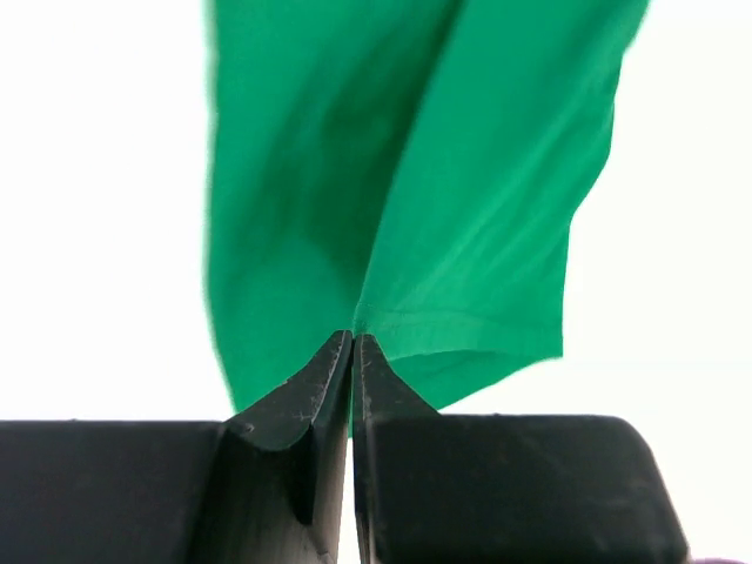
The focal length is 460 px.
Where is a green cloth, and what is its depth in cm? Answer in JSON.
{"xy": [440, 188], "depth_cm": 24.0}
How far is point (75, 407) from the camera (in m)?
0.26
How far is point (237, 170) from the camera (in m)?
0.24
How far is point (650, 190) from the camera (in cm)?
31.4
